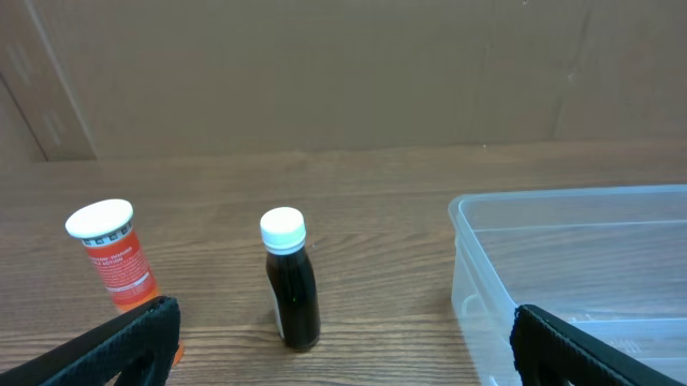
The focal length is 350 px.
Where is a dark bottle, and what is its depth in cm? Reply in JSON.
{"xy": [282, 224], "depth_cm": 23.1}
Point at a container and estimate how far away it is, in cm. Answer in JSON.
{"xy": [575, 251], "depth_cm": 30.7}
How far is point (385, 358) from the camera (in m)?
0.26
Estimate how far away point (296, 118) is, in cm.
58.6
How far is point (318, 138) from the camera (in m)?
0.61
